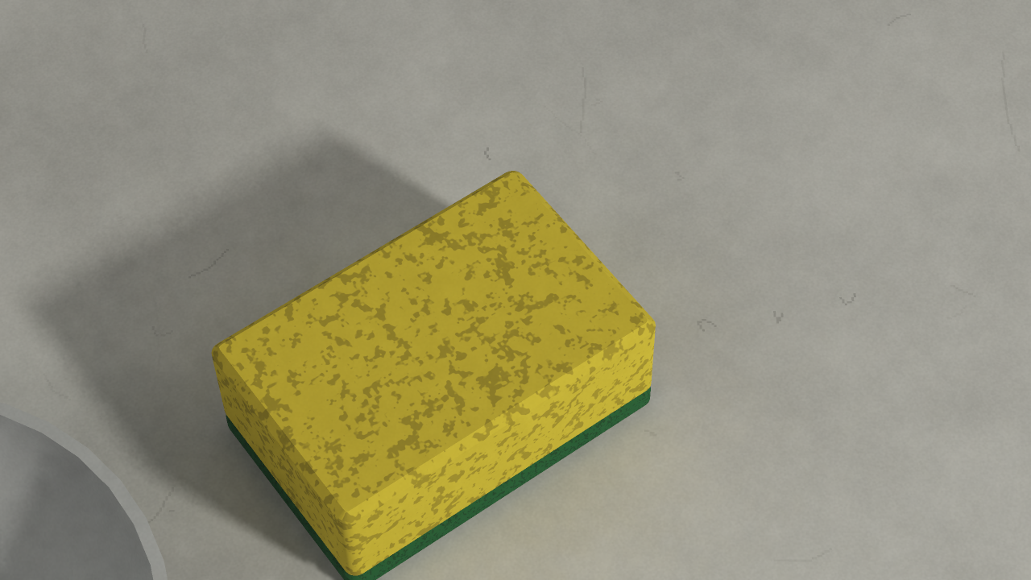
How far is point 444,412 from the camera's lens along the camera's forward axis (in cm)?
51.5

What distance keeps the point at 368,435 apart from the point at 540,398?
0.040 meters

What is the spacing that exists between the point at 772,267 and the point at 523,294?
78 mm

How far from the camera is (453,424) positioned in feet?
1.685

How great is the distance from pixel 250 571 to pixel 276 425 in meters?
0.041

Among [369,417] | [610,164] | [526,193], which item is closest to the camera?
[369,417]

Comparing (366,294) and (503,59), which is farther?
(503,59)

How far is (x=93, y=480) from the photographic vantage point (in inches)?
20.08

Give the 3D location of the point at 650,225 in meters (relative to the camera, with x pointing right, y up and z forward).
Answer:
(0.034, 0.017, 0.586)

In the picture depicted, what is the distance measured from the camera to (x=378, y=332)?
0.527 metres

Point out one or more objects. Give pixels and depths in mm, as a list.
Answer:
- sponge (436, 375): 521 mm

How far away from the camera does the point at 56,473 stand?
1.703ft

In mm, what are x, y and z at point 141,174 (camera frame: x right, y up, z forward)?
(-97, 30, 597)

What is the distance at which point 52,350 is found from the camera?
0.567 m

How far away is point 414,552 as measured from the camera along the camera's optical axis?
1.750 ft

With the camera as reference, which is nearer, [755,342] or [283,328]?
[283,328]

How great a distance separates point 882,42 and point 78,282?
0.222 m

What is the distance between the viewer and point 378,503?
1.656 ft
